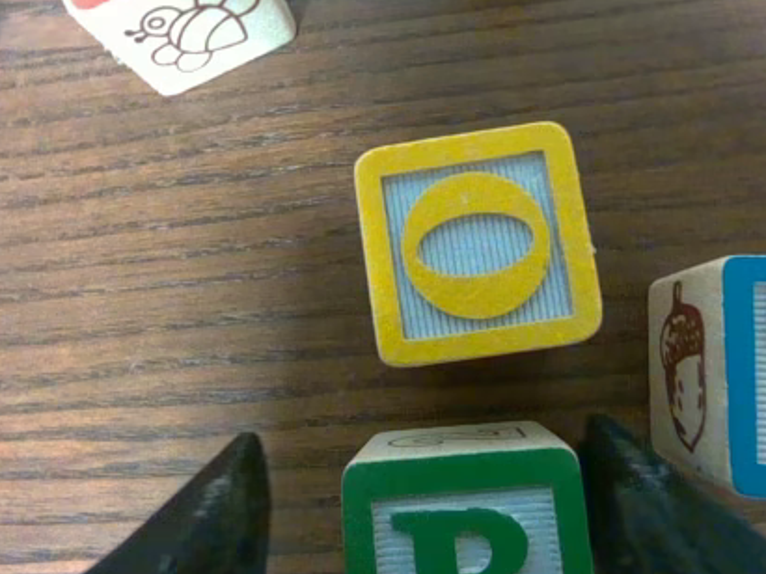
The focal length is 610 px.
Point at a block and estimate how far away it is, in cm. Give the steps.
Position in the image: (463, 496)
Edge pixels: (343, 509), (584, 509)
Size in the image = 584 − 343 = 241 px
True size ≈ 3.0 cm
Distance from the camera = focal length × true size / size in the image = 610 × 3.0 / 241 = 7.6 cm
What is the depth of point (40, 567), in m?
0.11
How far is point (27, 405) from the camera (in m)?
0.11
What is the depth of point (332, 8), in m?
0.12
